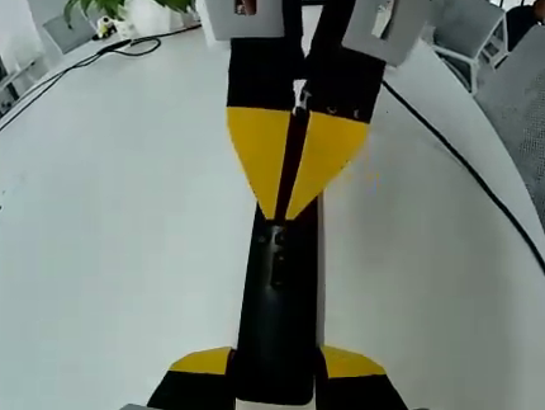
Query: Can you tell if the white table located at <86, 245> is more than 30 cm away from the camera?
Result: Nope
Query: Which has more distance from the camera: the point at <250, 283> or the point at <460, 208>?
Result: The farther one is the point at <460, 208>.
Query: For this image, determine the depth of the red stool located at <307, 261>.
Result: I don't see any red stool in this image.
